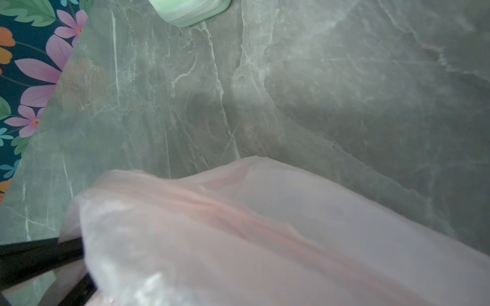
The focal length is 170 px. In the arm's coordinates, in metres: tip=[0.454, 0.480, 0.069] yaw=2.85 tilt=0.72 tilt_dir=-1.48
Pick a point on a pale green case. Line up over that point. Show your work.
Pale green case: at (189, 11)
Spot straight below the gripper: (271, 226)
Offset right in the picture ≈ -0.068 m
Offset up in the picture ≈ 0.180 m
Picture right, in the arm's axes = (cos(yaw), sin(yaw)) = (cos(2.85), sin(2.85)) = (-0.958, 0.287)
Picture up, in the arm's axes = (-sin(yaw), cos(yaw)) = (-0.287, -0.958)
Move = offset right * picture right + offset up * picture up = -0.068 * (-0.958, 0.287) + 0.180 * (-0.287, -0.958) = (0.013, -0.192) m
Goal = tip + move = (0.454, 0.480) + (0.013, -0.192) = (0.467, 0.288) m
Distance to move = sqrt(0.013^2 + (-0.192)^2) = 0.192 m
Lined up to begin with (within 0.02 m)? 0.192 >= 0.02, so no
